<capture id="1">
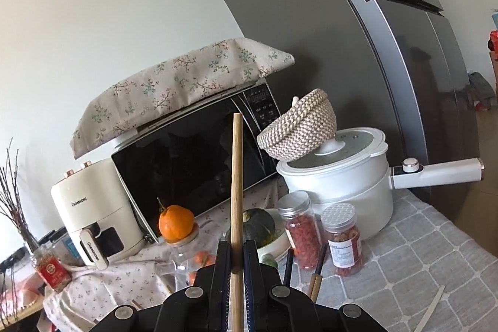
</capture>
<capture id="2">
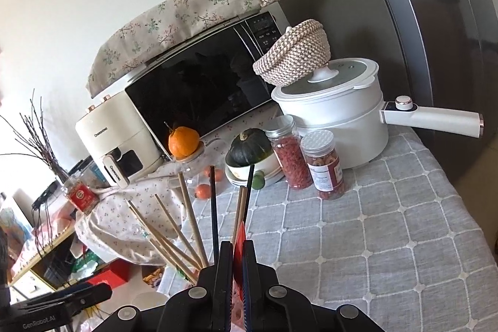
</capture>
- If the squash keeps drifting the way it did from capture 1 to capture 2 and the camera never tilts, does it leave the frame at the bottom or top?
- Top.
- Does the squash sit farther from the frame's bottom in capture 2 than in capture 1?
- Yes.
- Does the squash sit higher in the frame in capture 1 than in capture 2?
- No.
